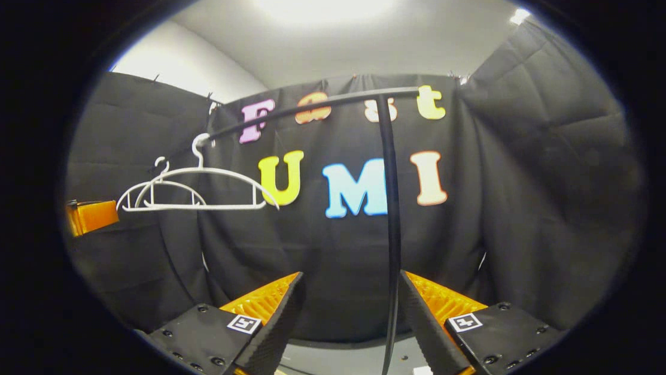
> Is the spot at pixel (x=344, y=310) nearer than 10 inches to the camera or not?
no
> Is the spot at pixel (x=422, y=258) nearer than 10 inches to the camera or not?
no
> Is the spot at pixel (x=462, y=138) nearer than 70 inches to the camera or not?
yes
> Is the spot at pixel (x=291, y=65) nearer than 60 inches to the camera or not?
no
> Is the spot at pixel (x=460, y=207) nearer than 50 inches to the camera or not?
yes
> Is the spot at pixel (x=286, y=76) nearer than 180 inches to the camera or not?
yes
